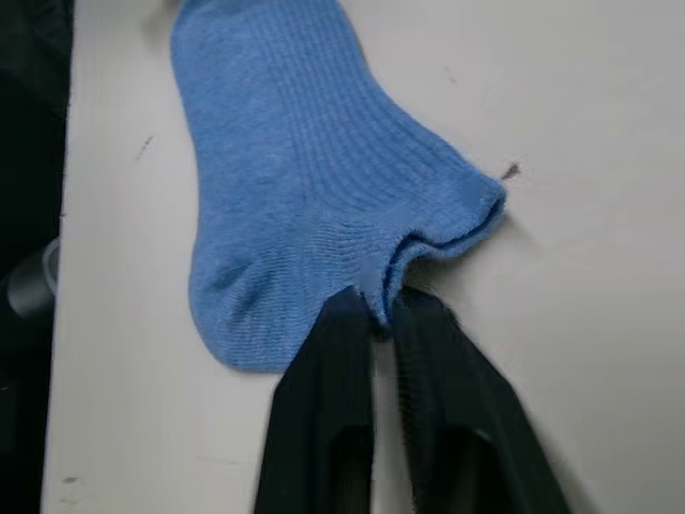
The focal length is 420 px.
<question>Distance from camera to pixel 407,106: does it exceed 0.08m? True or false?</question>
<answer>true</answer>
